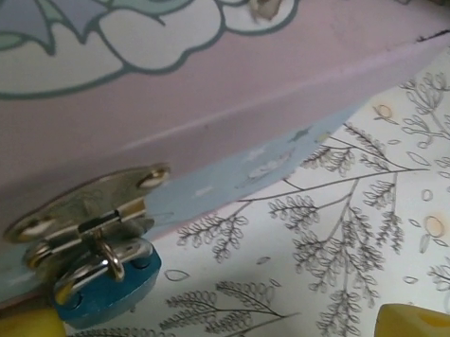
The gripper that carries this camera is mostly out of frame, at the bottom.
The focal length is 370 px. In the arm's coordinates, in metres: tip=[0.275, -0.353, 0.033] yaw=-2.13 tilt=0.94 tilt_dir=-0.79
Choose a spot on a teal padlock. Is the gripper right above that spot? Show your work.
Teal padlock: at (108, 288)
Spot straight below the gripper: (203, 328)
Error right in the image ≈ -0.028 m
Error up in the image ≈ 0.007 m
Image right, in the arm's axes = (cos(yaw), sin(yaw)) = (cos(-2.13), sin(-2.13)) = (-0.531, -0.848)
Image up, in the arm's axes = (-sin(yaw), cos(yaw)) = (0.848, -0.531)
Move = error right × image right + error up × image up = -0.028 × (-0.531, -0.848) + 0.007 × (0.848, -0.531) = (0.021, 0.020) m
New position = tip + move = (0.275, -0.353) + (0.021, 0.020) = (0.296, -0.333) m
Distance to move = √(0.021² + 0.020²) = 0.029 m
Lined up (within 0.02 m)? 0.029 ≥ 0.02, so no
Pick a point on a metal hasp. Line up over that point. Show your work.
Metal hasp: at (86, 214)
Spot straight below the gripper: (203, 328)
Error right in the image ≈ -0.034 m
Error up in the image ≈ 0.013 m
Image right, in the arm's axes = (cos(yaw), sin(yaw)) = (cos(-2.13), sin(-2.13)) = (-0.531, -0.848)
Image up, in the arm's axes = (-sin(yaw), cos(yaw)) = (0.848, -0.531)
Move = error right × image right + error up × image up = -0.034 × (-0.531, -0.848) + 0.013 × (0.848, -0.531) = (0.029, 0.022) m
New position = tip + move = (0.275, -0.353) + (0.029, 0.022) = (0.304, -0.331) m
Distance to move = √(0.029² + 0.022²) = 0.036 m
Already lined up (within 0.02 m)? 0.036 ≥ 0.02, so no
